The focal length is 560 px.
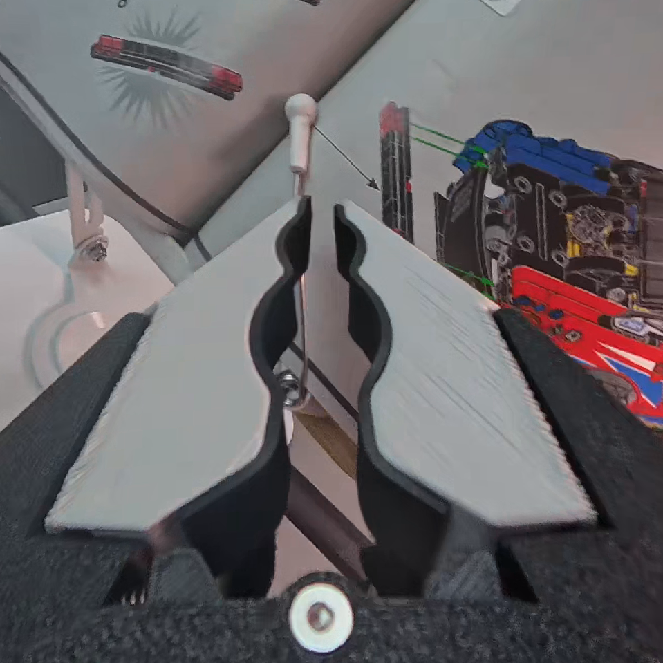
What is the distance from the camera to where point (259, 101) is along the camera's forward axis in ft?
0.56

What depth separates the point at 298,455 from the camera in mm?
388

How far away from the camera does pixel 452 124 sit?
0.16 m

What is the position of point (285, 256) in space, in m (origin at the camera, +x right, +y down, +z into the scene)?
(-0.009, -0.017, 0.113)

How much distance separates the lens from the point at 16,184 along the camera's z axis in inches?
14.98

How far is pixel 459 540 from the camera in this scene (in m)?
0.07

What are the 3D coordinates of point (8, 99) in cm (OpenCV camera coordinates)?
(-26.0, -19.1, 42.4)

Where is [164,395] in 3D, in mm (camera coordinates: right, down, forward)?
(-24, 8, 81)

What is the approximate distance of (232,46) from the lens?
0.17 metres

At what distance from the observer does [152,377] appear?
84mm

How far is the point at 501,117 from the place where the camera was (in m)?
0.16

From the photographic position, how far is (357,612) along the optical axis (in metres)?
0.06
